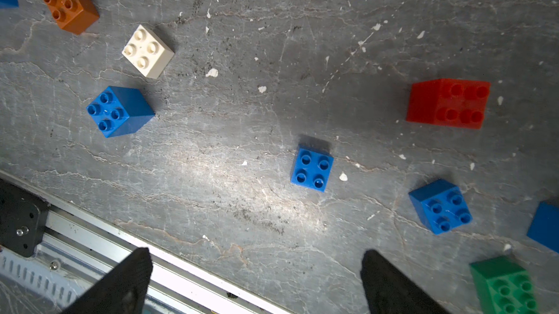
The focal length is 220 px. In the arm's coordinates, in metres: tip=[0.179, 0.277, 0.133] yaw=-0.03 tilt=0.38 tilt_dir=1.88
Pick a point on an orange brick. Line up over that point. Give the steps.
Orange brick: at (68, 1)
Going straight down, the gripper lands at: (277, 176)
Gap right in the image ≈ -0.194 m
Gap up in the image ≈ 0.153 m
Image right, in the arm's axes = (cos(yaw), sin(yaw)) = (cos(-0.03), sin(-0.03)) = (1.000, -0.030)
Image up, in the arm's axes = (-sin(yaw), cos(yaw)) = (0.030, 1.000)
Move = gap right * image right + gap up * image up = -0.194 * (1.000, -0.030) + 0.153 * (0.030, 1.000) = (-0.189, 0.159) m
Target = tip + move = (0.179, 0.277) + (-0.189, 0.159) = (-0.010, 0.436) m
Length of the move = sqrt((-0.189)^2 + 0.159^2) = 0.247 m
Lined up before moving (within 0.02 m)? 0.247 >= 0.02, so no
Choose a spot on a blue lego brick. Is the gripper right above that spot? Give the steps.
Blue lego brick: at (438, 200)
Going straight down, the gripper lands at: (277, 176)
Gap right in the image ≈ 0.138 m
Gap up in the image ≈ -0.008 m
Image right, in the arm's axes = (cos(yaw), sin(yaw)) = (cos(-0.03), sin(-0.03)) = (1.000, -0.030)
Image up, in the arm's axes = (-sin(yaw), cos(yaw)) = (0.030, 1.000)
Move = gap right * image right + gap up * image up = 0.138 * (1.000, -0.030) + (-0.008) * (0.030, 1.000) = (0.138, -0.012) m
Target = tip + move = (0.179, 0.277) + (0.138, -0.012) = (0.317, 0.265) m
Length of the move = sqrt(0.138^2 + (-0.012)^2) = 0.139 m
Lined up (within 0.02 m)? 0.139 >= 0.02, so no
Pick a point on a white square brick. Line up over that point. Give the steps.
White square brick: at (147, 52)
Going straight down, the gripper lands at: (277, 176)
Gap right in the image ≈ -0.116 m
Gap up in the image ≈ 0.110 m
Image right, in the arm's axes = (cos(yaw), sin(yaw)) = (cos(-0.03), sin(-0.03)) = (1.000, -0.030)
Image up, in the arm's axes = (-sin(yaw), cos(yaw)) = (0.030, 1.000)
Move = gap right * image right + gap up * image up = -0.116 * (1.000, -0.030) + 0.110 * (0.030, 1.000) = (-0.113, 0.113) m
Target = tip + move = (0.179, 0.277) + (-0.113, 0.113) = (0.066, 0.390) m
Length of the move = sqrt((-0.113)^2 + 0.113^2) = 0.160 m
Lined up before moving (within 0.02 m)? 0.160 >= 0.02, so no
